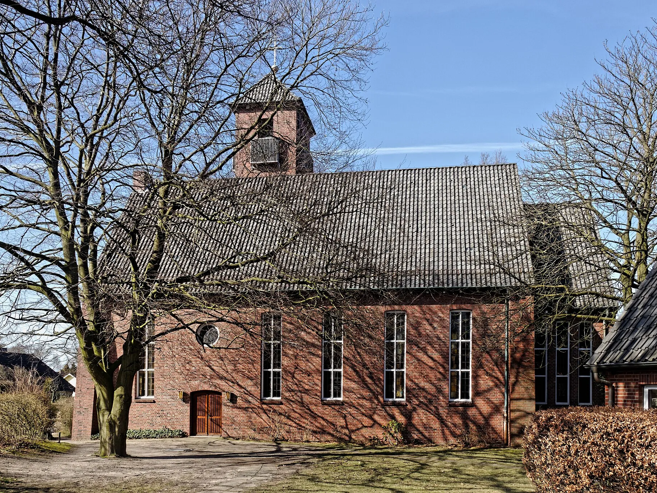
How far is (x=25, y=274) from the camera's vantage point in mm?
13813

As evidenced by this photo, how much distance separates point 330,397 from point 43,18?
18631 mm

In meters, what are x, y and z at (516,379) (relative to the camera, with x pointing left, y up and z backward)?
(-6.31, -4.49, -21.18)

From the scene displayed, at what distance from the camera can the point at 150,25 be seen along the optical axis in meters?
7.83

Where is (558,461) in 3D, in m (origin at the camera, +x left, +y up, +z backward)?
(-3.81, -3.55, -10.41)

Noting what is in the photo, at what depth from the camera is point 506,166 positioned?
25257 mm

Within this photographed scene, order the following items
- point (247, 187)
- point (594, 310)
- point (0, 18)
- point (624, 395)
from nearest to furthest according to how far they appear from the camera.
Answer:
1. point (0, 18)
2. point (624, 395)
3. point (247, 187)
4. point (594, 310)

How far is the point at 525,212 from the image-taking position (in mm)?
18651

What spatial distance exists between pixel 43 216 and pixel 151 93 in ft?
17.8

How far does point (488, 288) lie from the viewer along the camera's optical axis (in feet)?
70.7

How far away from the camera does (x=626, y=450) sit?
745 centimetres

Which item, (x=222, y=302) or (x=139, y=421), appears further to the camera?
(x=139, y=421)

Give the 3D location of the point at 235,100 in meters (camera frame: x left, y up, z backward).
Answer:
(2.35, 3.68, -15.72)

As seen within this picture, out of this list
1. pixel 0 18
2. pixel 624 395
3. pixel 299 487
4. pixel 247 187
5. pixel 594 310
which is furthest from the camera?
pixel 594 310

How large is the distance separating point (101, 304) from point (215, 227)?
9.55 meters

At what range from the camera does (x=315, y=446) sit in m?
21.1

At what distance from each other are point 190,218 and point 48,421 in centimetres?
1128

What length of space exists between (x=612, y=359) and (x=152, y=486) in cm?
1003

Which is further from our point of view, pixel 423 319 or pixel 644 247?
pixel 423 319

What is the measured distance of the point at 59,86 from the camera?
13.4m

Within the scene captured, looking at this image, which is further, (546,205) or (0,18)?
(546,205)

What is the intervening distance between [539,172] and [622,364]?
29.1 ft

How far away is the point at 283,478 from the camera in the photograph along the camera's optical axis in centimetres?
1532
